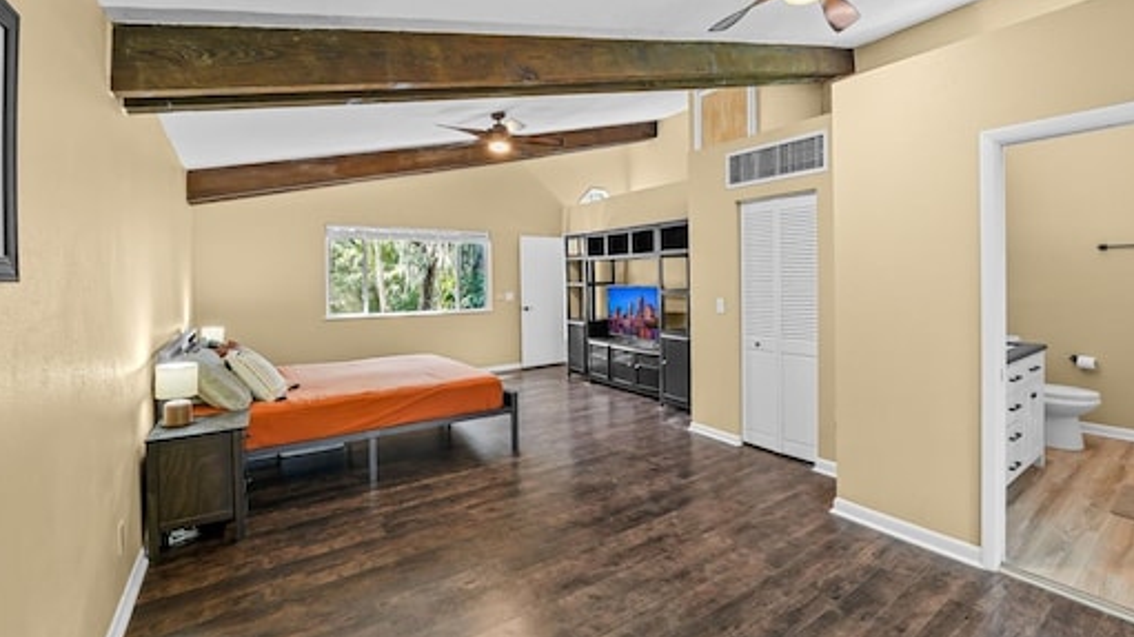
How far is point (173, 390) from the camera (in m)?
3.223
